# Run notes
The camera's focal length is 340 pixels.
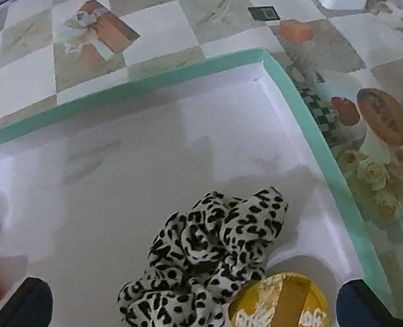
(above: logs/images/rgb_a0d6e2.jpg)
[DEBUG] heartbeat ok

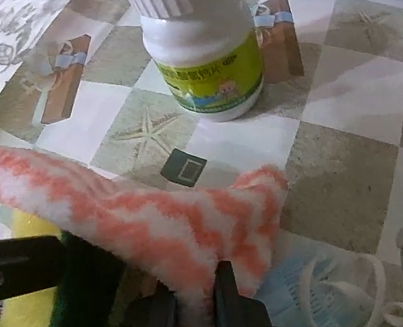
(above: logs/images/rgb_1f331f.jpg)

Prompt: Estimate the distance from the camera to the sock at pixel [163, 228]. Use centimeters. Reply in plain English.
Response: The z-distance from the camera to the sock at pixel [163, 228] is 10.3 cm.

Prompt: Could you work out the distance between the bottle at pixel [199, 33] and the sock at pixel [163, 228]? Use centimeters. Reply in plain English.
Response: The direct distance between the bottle at pixel [199, 33] and the sock at pixel [163, 228] works out to 9.3 cm.

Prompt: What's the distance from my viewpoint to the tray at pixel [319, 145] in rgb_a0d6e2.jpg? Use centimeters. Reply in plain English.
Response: The tray at pixel [319, 145] in rgb_a0d6e2.jpg appears at a camera distance of 18.7 cm.

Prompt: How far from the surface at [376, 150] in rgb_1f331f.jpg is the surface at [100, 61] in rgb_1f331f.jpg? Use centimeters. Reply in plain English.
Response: As the crow flies, the surface at [100, 61] in rgb_1f331f.jpg to the surface at [376, 150] in rgb_1f331f.jpg is 22.2 cm.

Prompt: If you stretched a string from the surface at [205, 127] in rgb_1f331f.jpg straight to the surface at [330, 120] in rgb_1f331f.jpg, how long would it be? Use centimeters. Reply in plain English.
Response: The distance from the surface at [205, 127] in rgb_1f331f.jpg to the surface at [330, 120] in rgb_1f331f.jpg is 7.7 cm.

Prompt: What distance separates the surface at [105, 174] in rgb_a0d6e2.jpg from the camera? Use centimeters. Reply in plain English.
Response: The surface at [105, 174] in rgb_a0d6e2.jpg has a depth from the camera of 21.6 cm.

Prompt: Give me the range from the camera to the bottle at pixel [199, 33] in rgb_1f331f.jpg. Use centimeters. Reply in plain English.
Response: The bottle at pixel [199, 33] in rgb_1f331f.jpg appears at a camera distance of 15.0 cm.

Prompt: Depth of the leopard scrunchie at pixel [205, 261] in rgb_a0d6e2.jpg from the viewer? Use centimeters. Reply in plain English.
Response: The leopard scrunchie at pixel [205, 261] in rgb_a0d6e2.jpg appears at a camera distance of 16.1 cm.

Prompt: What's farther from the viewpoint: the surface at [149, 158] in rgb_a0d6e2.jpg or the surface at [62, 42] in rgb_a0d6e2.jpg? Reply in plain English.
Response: Of the two, the surface at [149, 158] in rgb_a0d6e2.jpg and the surface at [62, 42] in rgb_a0d6e2.jpg, the farther is the surface at [62, 42] in rgb_a0d6e2.jpg.

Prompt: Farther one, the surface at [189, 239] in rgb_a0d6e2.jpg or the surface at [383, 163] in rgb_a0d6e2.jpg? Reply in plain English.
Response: Between the surface at [383, 163] in rgb_a0d6e2.jpg and the surface at [189, 239] in rgb_a0d6e2.jpg, the one that lies farther from the camera is the surface at [383, 163] in rgb_a0d6e2.jpg.

